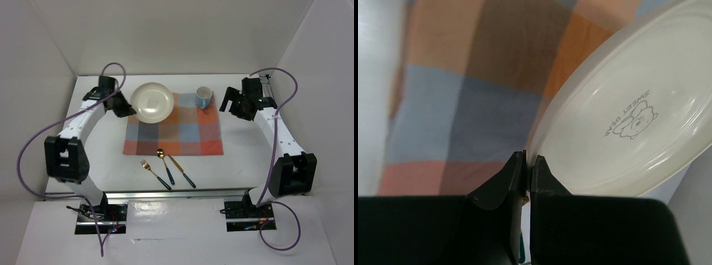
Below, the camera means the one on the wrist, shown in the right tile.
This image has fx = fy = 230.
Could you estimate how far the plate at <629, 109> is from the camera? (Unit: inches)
6.8
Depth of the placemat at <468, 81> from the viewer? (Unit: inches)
9.5
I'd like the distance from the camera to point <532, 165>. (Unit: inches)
5.0
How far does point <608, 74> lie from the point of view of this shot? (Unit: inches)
5.4
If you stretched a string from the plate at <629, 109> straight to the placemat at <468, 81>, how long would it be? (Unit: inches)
6.4
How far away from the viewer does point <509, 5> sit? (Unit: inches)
9.0
